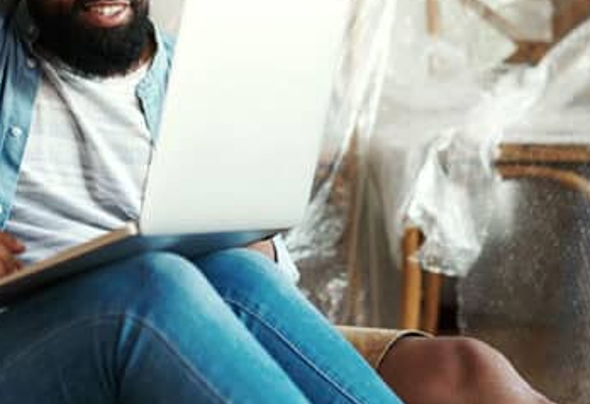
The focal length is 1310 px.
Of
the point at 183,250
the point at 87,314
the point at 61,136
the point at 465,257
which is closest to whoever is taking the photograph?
the point at 87,314

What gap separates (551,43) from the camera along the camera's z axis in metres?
2.93

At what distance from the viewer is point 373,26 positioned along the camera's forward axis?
266 cm

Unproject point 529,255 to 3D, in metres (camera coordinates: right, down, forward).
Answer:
(0.44, 0.10, 2.54)

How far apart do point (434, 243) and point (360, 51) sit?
0.43 m

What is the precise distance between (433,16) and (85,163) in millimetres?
1558

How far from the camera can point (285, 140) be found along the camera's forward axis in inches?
41.3

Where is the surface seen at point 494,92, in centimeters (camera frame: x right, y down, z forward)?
(40, -22, 267)

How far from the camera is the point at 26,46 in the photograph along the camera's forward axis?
1.46 meters

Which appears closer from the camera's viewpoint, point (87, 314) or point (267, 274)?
point (87, 314)

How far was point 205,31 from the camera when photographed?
0.89 m

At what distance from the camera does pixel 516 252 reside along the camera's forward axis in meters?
2.54

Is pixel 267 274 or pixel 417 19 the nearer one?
pixel 267 274

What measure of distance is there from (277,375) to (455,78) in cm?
197

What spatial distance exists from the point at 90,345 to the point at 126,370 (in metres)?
0.03

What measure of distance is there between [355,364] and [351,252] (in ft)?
4.81

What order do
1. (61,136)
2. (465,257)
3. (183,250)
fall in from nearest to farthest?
1. (183,250)
2. (61,136)
3. (465,257)

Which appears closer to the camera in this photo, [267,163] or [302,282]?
[267,163]

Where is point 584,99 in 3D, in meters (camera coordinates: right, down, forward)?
(0.58, -0.21, 2.70)

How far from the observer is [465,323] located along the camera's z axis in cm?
255

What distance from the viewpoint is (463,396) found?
1.14 m

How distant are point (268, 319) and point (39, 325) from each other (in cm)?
24

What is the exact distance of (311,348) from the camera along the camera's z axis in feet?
3.38
